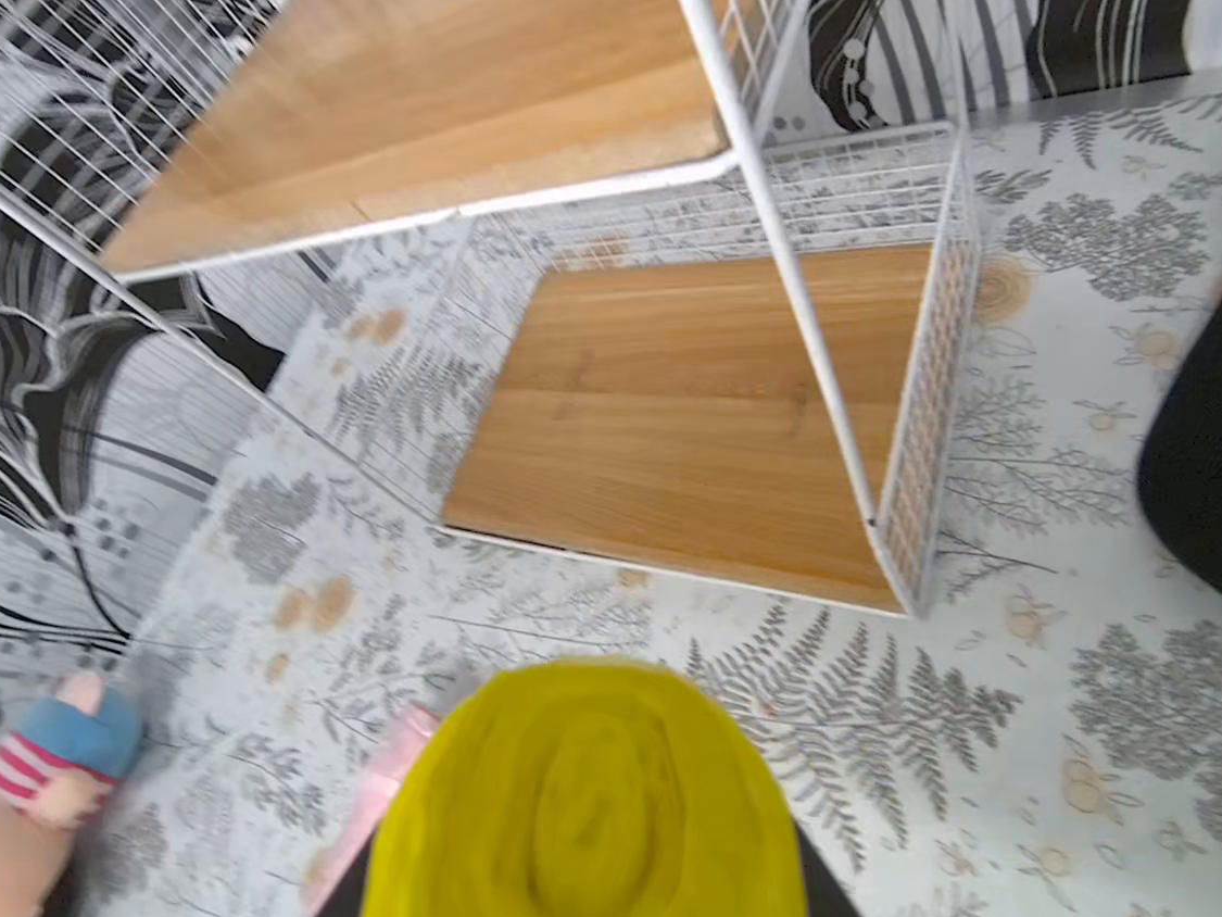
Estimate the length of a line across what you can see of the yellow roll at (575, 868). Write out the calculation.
Physical size ≈ 4.3 cm
Opposite edges: (370, 868), (800, 868)
Size in pixels = 800 - 370 = 430 px
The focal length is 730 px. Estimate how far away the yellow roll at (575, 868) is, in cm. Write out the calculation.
Distance from the camera = focal length * physical size / size in pixels = 730 * 4.3 / 430 = 7.3 cm
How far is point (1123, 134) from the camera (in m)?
0.377
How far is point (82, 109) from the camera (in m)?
0.607
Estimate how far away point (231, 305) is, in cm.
71.7
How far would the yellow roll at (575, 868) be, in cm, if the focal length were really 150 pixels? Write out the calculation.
Distance from the camera = focal length * physical size / size in pixels = 150 * 4.3 / 430 = 1.5 cm
